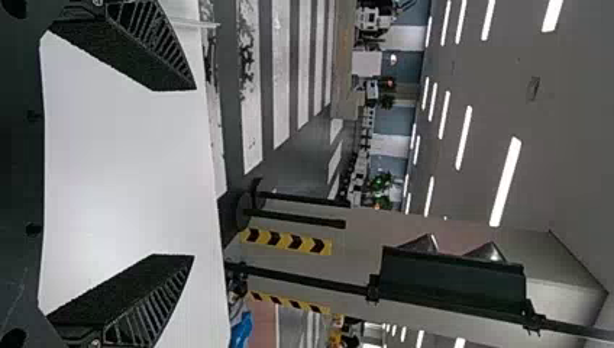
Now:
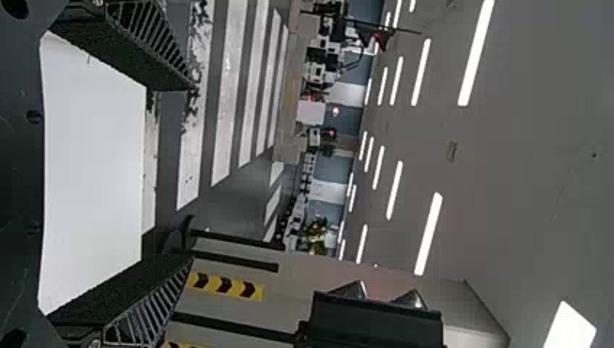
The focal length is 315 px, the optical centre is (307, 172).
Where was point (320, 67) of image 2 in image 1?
[373, 12]
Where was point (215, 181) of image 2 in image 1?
[277, 144]
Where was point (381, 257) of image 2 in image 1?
[451, 209]
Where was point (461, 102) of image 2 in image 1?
[546, 27]
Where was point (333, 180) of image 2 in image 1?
[395, 133]
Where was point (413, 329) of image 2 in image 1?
[491, 283]
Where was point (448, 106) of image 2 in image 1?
[528, 35]
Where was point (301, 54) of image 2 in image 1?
[352, 1]
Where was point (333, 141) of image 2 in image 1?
[392, 91]
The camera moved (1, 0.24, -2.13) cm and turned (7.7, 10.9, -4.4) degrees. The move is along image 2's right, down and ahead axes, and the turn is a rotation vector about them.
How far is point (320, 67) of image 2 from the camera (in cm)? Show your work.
In image 1: (373, 12)
Lens distortion: small
Without the rotation = (373, 12) rotated by (-7.7, -10.9, 4.4) degrees = (320, 68)
Shift in y = 68 - 67 = 1 px, too small to triangulate
Estimated depth ≈ 877.4 cm
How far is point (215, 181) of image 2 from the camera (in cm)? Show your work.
In image 1: (277, 144)
Lens distortion: small
Without the rotation = (277, 144) rotated by (-7.7, -10.9, 4.4) degrees = (216, 182)
Shift in x = 216 - 215 = 1 px, too small to triangulate
Estimated depth ≈ 332.9 cm
